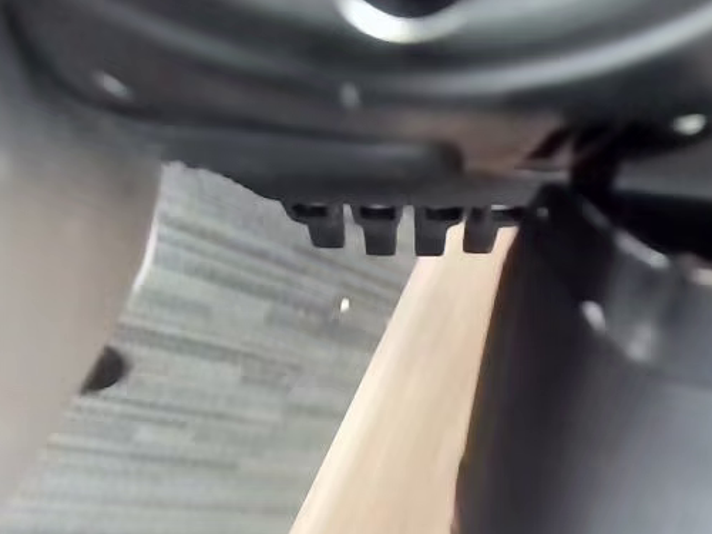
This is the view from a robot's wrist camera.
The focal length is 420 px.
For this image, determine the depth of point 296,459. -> 74 centimeters.
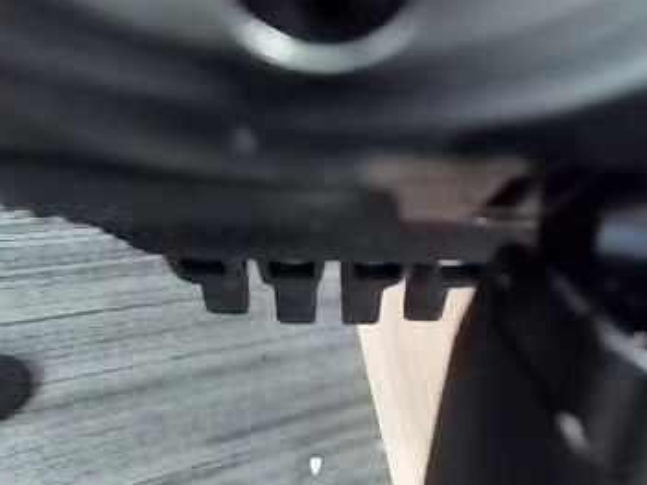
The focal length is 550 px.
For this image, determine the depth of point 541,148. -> 5 centimeters.
